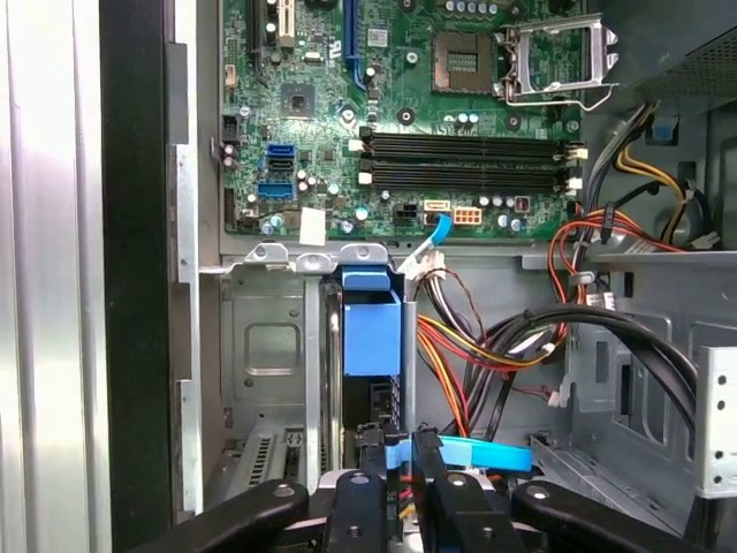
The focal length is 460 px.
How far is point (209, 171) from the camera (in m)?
0.260
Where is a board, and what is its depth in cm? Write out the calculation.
Location: (318, 123)
Opposite edges: (223, 120), (578, 120)
Size in pixels = 578 - 223 = 355 px
Actual size ≈ 23.9 cm
Depth = focal length * actual size / size in pixels = 460 * 23.9 / 355 = 31.0 cm
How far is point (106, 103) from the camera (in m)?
0.135
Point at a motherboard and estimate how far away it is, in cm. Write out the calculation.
Location: (366, 115)
Opposite edges: (222, 120), (579, 120)
Size in pixels = 579 - 222 = 357 px
Actual size ≈ 24.0 cm
Depth = focal length * actual size / size in pixels = 460 * 24.0 / 357 = 30.9 cm
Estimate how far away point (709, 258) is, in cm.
20.7
